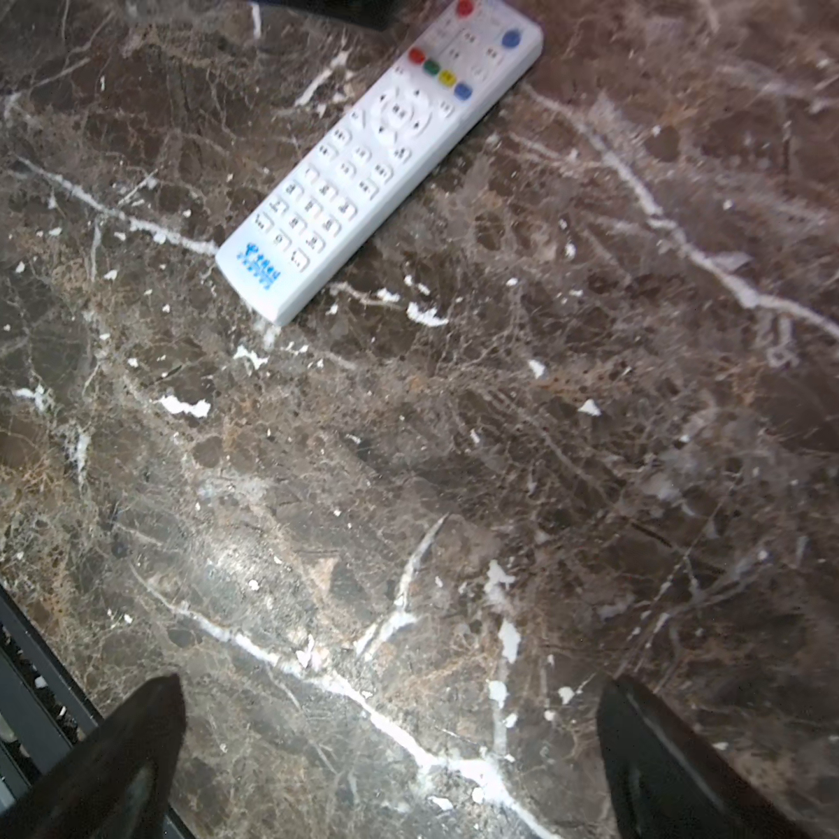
The distance from the fingertips to the remote control near <451, 77> is 0.25 meters.
